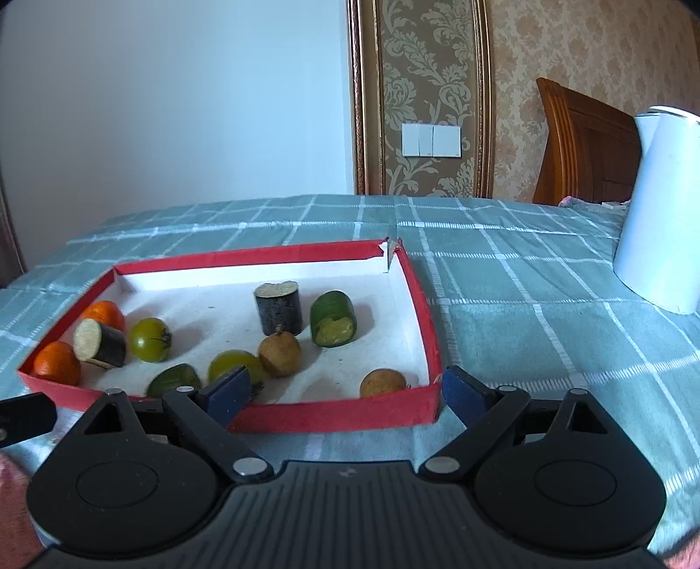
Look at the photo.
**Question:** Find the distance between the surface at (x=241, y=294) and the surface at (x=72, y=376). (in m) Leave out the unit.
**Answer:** 0.176

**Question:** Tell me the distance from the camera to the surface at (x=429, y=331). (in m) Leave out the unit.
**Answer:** 0.197

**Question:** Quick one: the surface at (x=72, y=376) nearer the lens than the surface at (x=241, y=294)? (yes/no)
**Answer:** Yes

